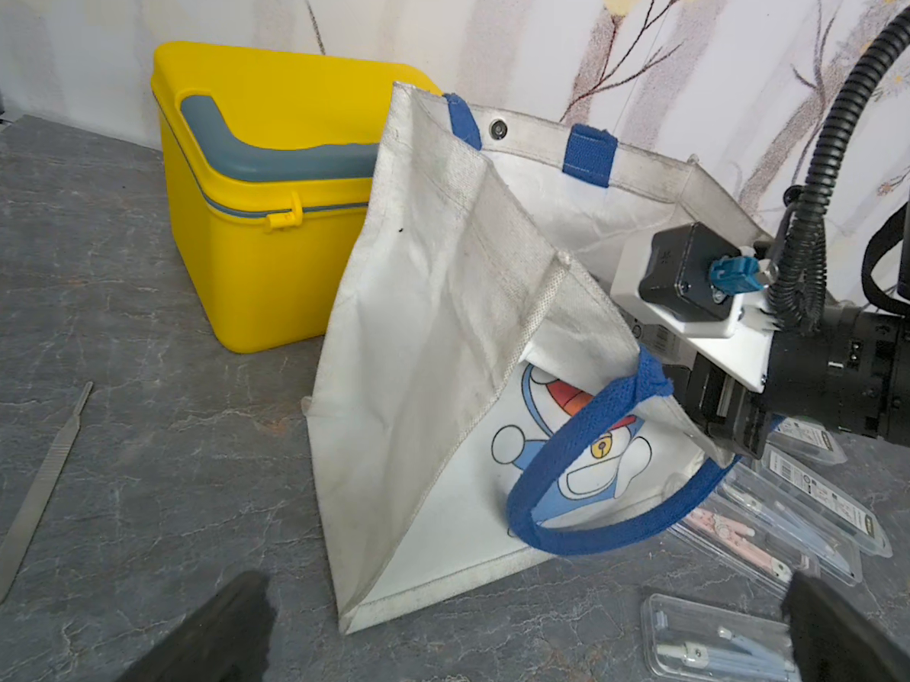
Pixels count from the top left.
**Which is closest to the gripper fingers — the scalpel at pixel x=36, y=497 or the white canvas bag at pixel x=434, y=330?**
The white canvas bag

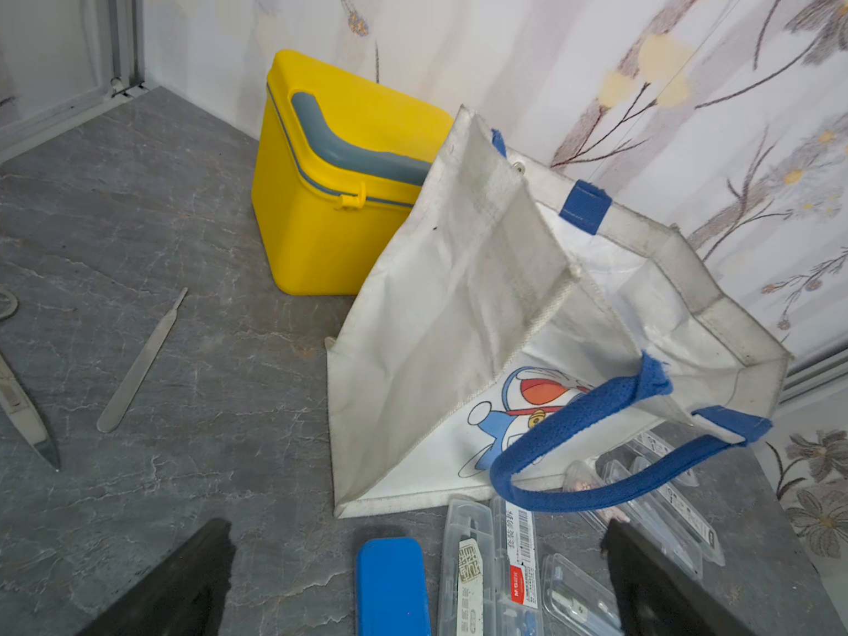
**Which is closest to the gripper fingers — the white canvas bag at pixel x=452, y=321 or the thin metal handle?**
The white canvas bag

